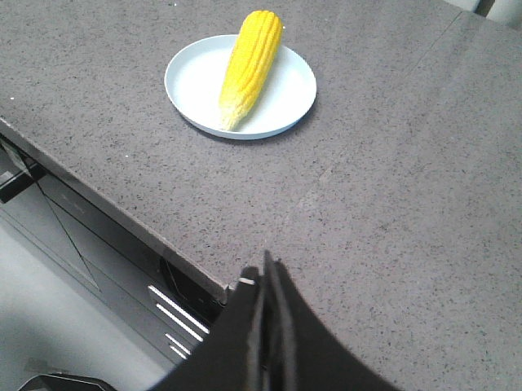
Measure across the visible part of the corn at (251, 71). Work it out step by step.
Actual size ~ 4.6 cm
Opposite edges: (228, 63), (266, 77)
Size in pixels = sqrt((266 - 228)**2 + (77 - 63)**2) = 40 px
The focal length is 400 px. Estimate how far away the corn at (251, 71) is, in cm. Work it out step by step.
Depth = focal length * actual size / size in pixels = 400 * 4.6 / 40 = 46.0 cm
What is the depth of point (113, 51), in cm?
53.0
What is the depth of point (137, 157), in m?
0.430
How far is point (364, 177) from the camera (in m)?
0.440
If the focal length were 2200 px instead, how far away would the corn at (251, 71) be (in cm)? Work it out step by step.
Depth = focal length * actual size / size in pixels = 2200 * 4.6 / 40 = 253.0 cm
